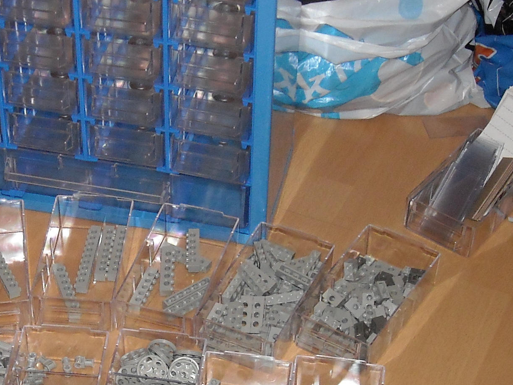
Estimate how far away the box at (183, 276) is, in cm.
109.0
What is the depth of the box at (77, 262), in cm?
110.5
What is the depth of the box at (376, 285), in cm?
107.9
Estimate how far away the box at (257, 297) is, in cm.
108.7
